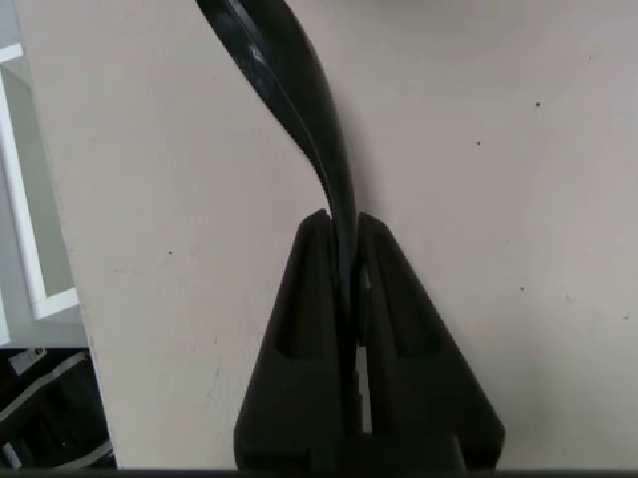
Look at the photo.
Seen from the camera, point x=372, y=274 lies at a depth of 9.8 centimetres.
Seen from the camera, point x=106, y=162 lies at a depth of 13.3 centimetres.
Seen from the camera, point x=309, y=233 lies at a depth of 10.8 centimetres.
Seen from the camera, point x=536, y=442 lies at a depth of 10.8 centimetres.
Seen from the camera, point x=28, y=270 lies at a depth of 41.5 centimetres.
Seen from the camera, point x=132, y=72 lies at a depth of 14.0 centimetres.
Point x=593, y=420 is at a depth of 10.9 centimetres.
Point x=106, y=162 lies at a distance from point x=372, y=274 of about 9.1 centimetres.
